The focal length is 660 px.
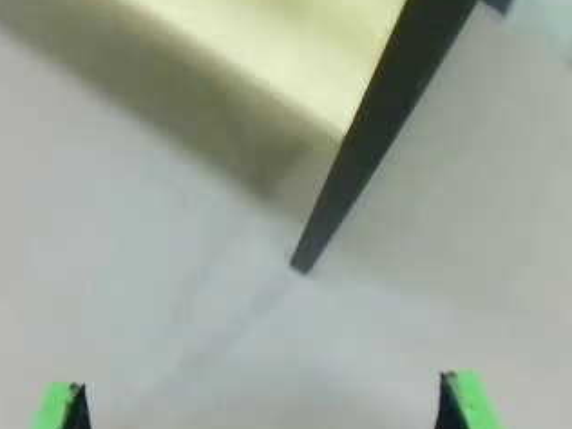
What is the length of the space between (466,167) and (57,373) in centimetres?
24.8

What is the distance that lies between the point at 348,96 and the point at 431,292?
0.183m

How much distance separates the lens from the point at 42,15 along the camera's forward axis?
14.19 inches

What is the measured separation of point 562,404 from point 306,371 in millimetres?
146

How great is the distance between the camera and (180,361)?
32.2 centimetres

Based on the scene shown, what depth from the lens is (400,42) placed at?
12.1 centimetres

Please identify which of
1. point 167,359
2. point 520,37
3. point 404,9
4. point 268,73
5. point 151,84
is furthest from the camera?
point 520,37

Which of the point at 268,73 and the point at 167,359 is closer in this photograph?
the point at 268,73

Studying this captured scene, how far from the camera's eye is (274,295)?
0.334 meters

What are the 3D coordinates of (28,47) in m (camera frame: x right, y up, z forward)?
(-0.151, 0.098, 0.355)

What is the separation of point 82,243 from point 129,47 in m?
0.116

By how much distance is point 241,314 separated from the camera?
0.330 meters

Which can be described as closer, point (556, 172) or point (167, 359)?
point (167, 359)

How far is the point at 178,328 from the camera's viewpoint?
326 millimetres

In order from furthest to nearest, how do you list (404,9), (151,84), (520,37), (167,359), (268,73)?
(520,37) → (151,84) → (167,359) → (268,73) → (404,9)

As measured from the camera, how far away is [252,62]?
0.185 m

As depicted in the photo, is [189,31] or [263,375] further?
[263,375]

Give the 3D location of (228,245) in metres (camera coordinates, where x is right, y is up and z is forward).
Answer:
(-0.029, -0.016, 0.338)

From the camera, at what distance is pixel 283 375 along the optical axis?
12.79 inches

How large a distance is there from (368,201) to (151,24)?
187 mm

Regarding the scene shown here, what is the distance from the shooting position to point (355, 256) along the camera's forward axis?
1.120ft

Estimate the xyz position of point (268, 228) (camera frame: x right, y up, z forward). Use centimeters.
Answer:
(-0.9, -0.8, 34.1)

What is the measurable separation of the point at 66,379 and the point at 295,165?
6.52 inches
